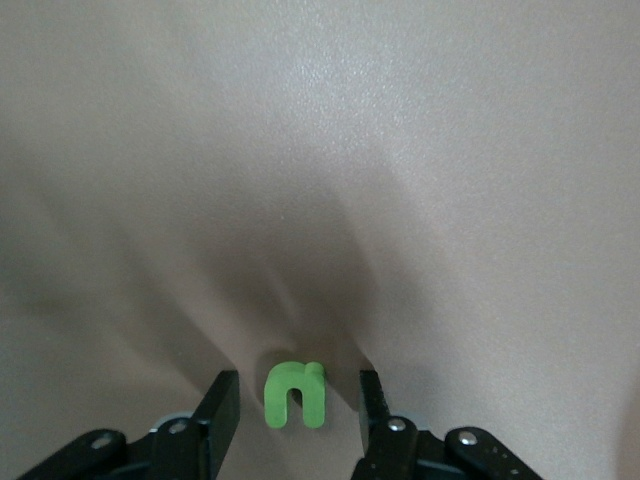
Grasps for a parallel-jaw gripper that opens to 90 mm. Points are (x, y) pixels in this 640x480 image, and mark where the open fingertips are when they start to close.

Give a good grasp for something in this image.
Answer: [[240, 390], [351, 392]]

